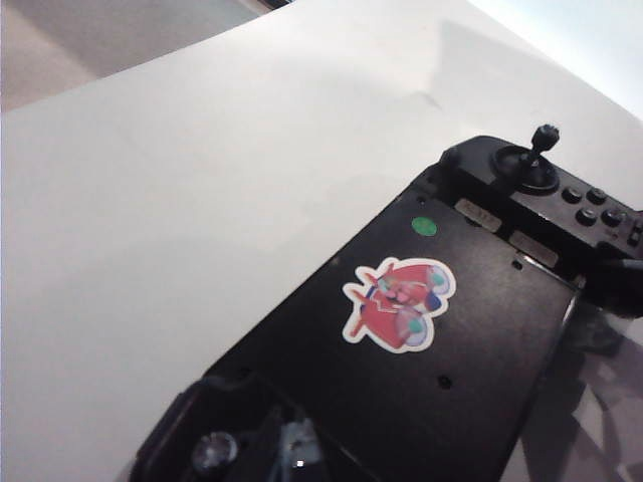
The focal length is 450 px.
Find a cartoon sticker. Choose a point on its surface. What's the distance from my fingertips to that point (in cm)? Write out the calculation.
Where the fingertips would meet: at (285, 424), depth ≈ 9.5 cm
Cartoon sticker: at (398, 298), depth ≈ 15.6 cm
Ahead = object depth − fingertip depth = 15.6 − 9.5 = 6.1 cm
Right of the fingertips ≈ 3.3 cm
Down from the fingertips ≈ -1.9 cm
Distance = √(ahead² + right² + down²) = √(6.1² + 3.3² + (-1.9)²) = 7.2 cm
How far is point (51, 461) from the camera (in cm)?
12.3
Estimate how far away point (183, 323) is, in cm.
15.6
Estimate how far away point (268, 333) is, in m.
0.138
